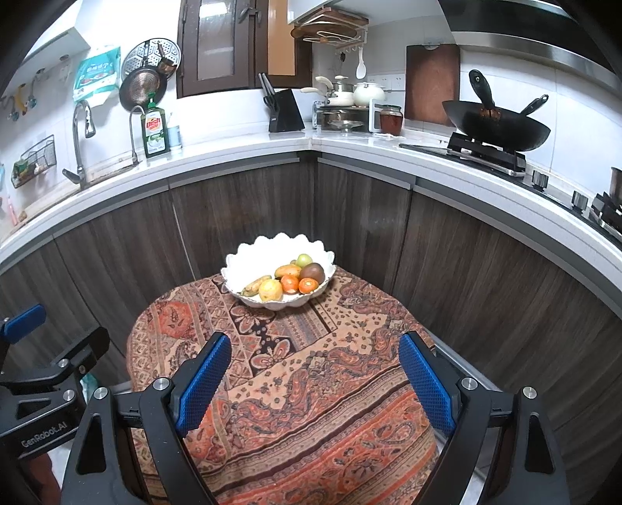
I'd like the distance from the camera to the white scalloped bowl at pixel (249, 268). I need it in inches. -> 25.2 inches
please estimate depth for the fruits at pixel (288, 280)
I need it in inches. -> 22.6 inches
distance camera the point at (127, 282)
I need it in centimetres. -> 56.4 centimetres
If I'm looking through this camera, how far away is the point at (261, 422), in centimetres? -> 32.8 centimetres
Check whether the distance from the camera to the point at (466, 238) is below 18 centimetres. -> no
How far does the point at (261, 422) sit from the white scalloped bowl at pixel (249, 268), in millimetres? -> 409 millimetres
